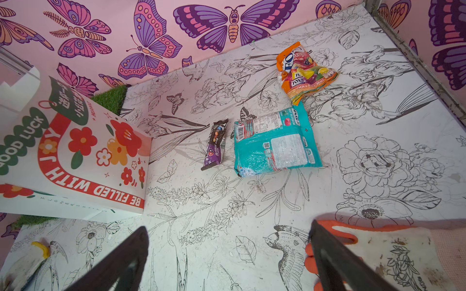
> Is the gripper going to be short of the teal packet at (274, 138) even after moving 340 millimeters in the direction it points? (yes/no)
No.
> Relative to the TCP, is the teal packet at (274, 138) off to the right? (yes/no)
Yes.
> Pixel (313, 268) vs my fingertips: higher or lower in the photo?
Lower.
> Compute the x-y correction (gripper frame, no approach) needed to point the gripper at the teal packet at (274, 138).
90 millimeters right / 55 millimeters down.
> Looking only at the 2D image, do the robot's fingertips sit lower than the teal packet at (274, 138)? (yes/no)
Yes.
